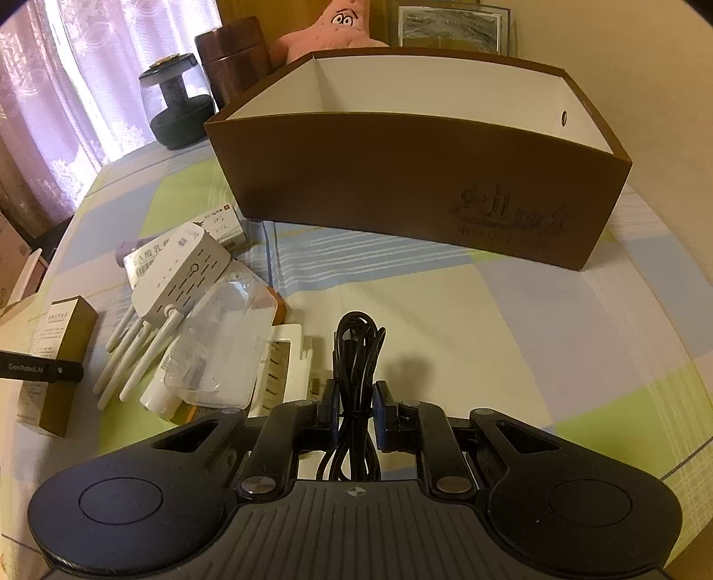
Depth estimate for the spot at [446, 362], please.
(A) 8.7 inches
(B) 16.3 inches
A
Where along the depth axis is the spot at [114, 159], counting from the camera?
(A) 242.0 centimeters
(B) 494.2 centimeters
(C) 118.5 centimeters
C
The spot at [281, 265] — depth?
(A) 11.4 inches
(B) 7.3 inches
A
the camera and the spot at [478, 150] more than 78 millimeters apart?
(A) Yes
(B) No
A
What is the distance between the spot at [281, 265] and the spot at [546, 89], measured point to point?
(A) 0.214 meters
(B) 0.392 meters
B
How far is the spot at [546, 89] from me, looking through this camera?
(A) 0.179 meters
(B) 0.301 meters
B
